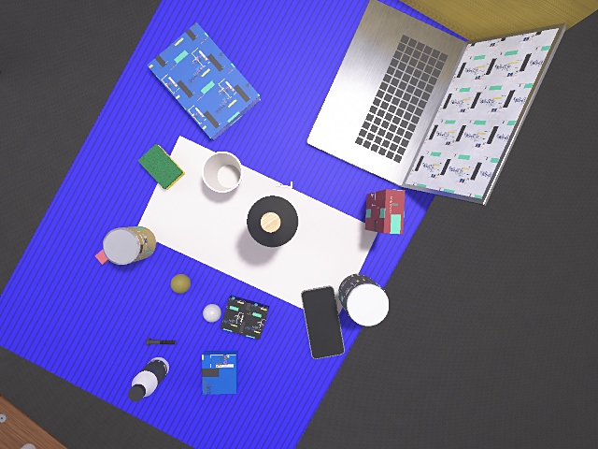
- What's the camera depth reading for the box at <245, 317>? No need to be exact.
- approximately 0.9 meters
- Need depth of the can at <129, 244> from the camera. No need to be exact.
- approximately 0.8 meters
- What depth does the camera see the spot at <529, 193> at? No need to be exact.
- approximately 1.8 meters
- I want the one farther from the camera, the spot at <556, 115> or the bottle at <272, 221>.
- the spot at <556, 115>
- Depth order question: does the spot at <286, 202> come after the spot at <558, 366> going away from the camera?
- no
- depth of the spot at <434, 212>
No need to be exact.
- approximately 1.8 meters
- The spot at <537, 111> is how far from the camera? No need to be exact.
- approximately 1.8 meters
